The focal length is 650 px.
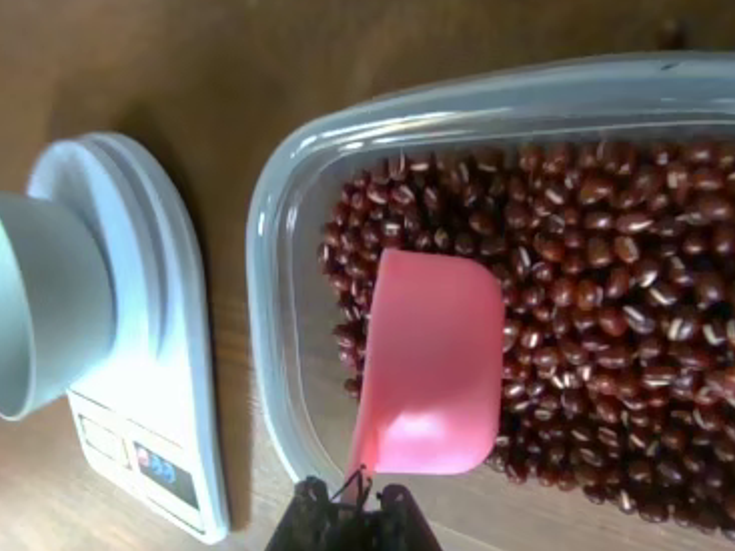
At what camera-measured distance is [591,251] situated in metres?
0.15

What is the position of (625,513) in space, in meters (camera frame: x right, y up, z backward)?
(0.064, -0.059, -0.160)

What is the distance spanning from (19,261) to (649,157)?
0.26 m

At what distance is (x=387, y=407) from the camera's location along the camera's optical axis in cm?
10.9

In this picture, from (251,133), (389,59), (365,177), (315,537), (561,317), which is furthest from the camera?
(251,133)

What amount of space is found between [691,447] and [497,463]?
0.05 m

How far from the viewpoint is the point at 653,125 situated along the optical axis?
12.7cm

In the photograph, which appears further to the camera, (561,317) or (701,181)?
(561,317)

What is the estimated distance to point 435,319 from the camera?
0.12 meters

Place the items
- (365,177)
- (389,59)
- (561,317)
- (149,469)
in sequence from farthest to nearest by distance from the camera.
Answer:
(149,469)
(389,59)
(365,177)
(561,317)

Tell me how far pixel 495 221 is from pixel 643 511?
7.9 cm

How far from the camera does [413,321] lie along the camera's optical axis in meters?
0.12

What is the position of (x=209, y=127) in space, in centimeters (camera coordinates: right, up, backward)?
(-7.8, 7.3, -31.9)

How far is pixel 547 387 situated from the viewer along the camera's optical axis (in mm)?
172

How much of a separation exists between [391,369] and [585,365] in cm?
7.1

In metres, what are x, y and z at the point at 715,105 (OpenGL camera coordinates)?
(0.057, 0.028, -0.105)

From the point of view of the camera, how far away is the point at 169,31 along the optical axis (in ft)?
1.08

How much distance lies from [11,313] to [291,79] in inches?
9.12

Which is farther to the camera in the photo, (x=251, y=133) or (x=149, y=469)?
(x=149, y=469)

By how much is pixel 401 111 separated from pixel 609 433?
95 millimetres

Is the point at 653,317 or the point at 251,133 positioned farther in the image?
the point at 251,133

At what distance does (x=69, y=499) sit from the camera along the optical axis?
1.736 ft

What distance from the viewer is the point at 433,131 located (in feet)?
0.47
